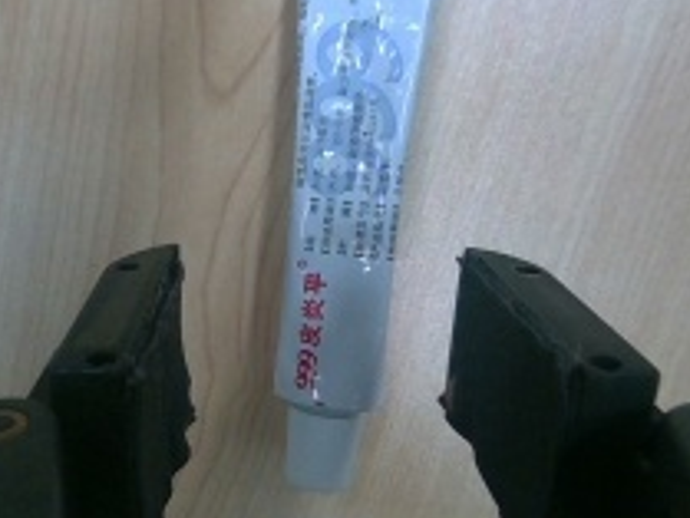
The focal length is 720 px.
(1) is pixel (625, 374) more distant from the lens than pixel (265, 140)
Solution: No
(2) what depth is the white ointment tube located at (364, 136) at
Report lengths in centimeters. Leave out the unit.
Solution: 13.1
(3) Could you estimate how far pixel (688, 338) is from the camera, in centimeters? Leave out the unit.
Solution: 16.1
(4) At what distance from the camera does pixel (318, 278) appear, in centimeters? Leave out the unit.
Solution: 13.3
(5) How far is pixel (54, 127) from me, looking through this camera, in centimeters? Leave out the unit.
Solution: 14.0
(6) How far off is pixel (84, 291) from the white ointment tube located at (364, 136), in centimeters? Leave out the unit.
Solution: 6.7
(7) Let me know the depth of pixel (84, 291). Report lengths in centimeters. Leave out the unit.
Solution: 14.6
